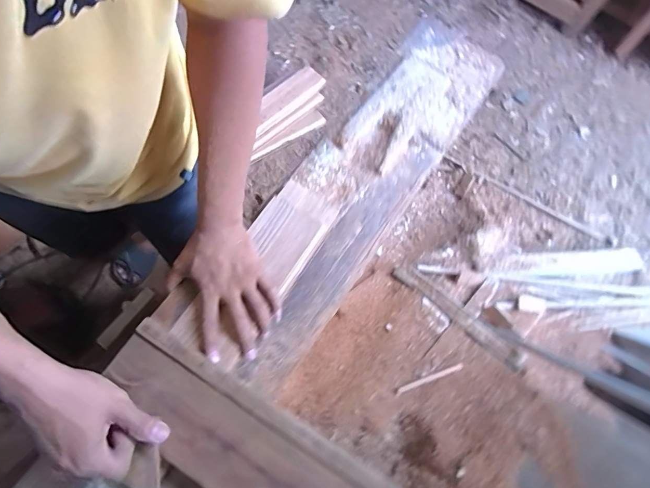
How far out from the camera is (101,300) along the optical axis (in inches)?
45.86

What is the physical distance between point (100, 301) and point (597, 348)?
1.516 meters

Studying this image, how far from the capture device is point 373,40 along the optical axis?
1.651 metres

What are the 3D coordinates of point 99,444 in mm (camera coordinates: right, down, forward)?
(-213, 189, 347)

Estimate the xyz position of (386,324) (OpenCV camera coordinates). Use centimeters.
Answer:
(17.2, 22.5, 102.2)

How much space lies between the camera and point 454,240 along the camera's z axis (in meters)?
1.246

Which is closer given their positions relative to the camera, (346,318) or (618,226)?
(346,318)

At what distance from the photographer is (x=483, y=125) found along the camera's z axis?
4.972ft

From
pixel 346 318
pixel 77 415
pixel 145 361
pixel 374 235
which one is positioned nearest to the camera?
pixel 77 415

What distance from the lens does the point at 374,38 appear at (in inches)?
64.93

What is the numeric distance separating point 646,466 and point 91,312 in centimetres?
140.3

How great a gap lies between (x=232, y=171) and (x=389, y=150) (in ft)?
1.072

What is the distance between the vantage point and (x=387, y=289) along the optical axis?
1098 mm

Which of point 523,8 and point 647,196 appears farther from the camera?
point 523,8

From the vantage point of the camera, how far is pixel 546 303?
3.730 ft

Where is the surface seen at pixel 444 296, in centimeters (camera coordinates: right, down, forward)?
(34.5, 15.1, 106.4)

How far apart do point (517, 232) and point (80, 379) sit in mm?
1354

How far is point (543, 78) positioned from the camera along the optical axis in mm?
1588

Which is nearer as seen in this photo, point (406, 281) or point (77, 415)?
point (77, 415)

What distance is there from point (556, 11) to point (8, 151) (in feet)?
6.852

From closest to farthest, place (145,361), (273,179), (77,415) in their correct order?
(77,415) < (145,361) < (273,179)

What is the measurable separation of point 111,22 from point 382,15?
175.0 centimetres

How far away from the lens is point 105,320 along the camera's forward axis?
1.123m
